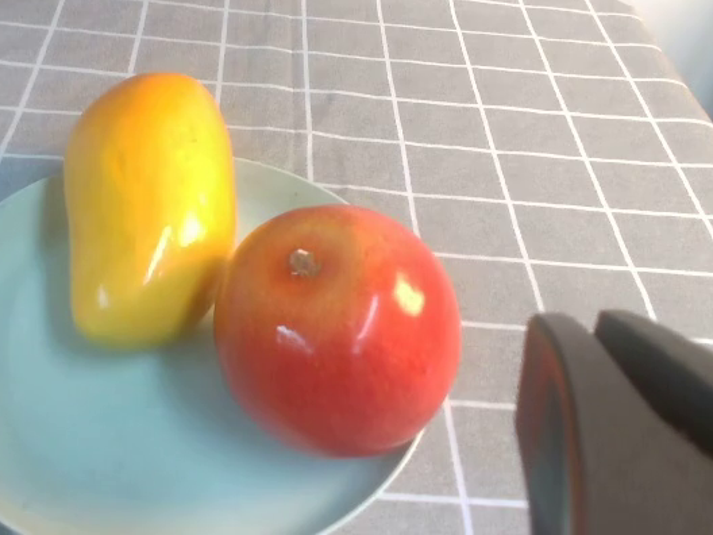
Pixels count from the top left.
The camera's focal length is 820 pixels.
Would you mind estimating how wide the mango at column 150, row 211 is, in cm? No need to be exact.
6

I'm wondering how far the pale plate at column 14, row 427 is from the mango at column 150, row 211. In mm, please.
85

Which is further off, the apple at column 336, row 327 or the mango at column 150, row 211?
mango

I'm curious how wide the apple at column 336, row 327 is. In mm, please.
79

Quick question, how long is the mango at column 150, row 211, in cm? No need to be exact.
11

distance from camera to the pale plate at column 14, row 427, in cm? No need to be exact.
27

